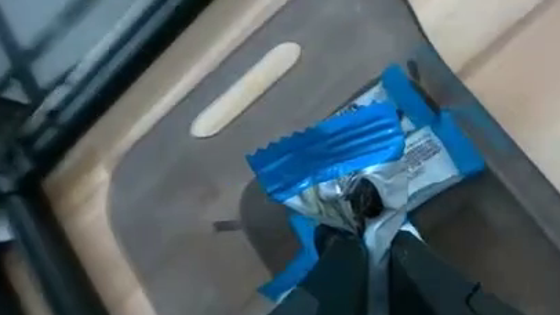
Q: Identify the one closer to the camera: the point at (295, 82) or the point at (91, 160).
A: The point at (295, 82).
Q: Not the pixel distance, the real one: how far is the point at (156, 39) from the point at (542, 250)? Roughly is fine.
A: Roughly 237 mm.
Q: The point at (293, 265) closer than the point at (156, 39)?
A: Yes.
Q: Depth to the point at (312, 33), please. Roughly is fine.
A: Roughly 245 mm.
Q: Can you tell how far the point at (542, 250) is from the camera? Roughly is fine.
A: Roughly 182 mm.
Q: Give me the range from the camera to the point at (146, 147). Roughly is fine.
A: Roughly 282 mm.
